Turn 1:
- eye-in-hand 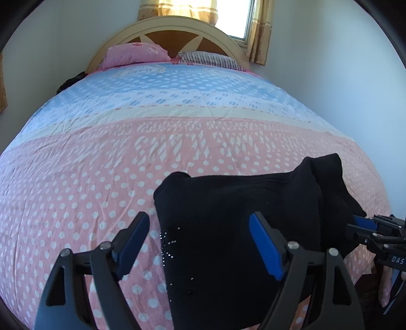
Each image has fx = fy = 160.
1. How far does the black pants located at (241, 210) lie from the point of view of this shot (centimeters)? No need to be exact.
15 cm
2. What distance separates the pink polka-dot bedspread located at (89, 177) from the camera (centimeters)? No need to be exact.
20 cm
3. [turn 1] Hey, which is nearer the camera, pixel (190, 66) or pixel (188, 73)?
pixel (188, 73)
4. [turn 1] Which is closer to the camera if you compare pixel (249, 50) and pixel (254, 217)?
pixel (254, 217)
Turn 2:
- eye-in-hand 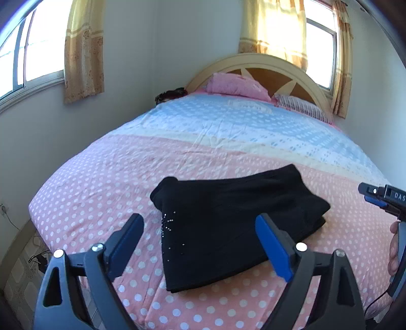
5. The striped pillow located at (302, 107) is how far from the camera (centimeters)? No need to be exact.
120 cm
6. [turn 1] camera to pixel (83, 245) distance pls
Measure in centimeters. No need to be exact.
13 cm
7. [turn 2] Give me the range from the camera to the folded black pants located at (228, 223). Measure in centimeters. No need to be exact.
20 cm
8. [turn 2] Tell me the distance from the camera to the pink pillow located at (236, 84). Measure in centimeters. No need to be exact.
122 cm
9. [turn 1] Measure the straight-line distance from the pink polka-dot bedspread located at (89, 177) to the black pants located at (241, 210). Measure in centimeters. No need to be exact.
22 cm
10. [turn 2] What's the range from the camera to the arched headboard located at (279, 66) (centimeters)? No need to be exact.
127 cm
